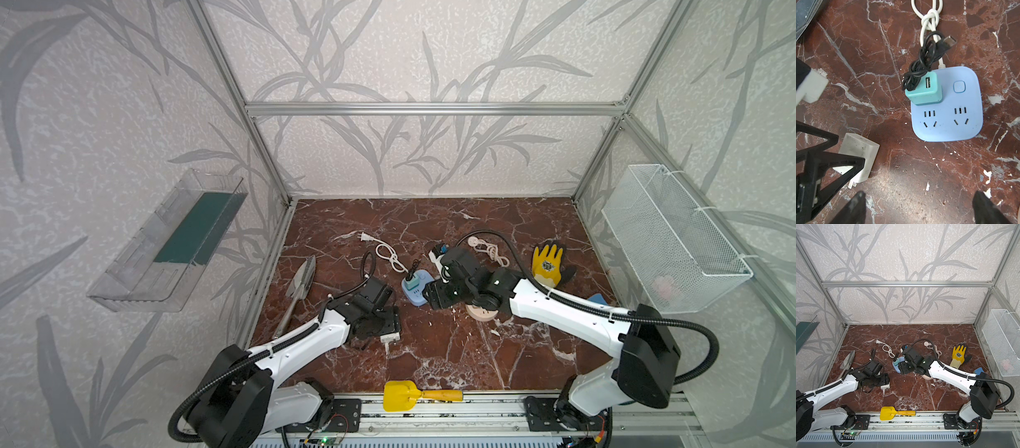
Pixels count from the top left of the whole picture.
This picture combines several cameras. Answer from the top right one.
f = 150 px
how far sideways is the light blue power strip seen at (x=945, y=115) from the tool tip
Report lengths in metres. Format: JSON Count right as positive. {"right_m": 0.036}
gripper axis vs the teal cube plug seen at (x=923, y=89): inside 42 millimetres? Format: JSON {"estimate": true}
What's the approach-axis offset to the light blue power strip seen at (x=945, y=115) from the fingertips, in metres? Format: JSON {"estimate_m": 0.124}
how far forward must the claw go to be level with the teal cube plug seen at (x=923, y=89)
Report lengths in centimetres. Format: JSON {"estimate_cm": 10.6}
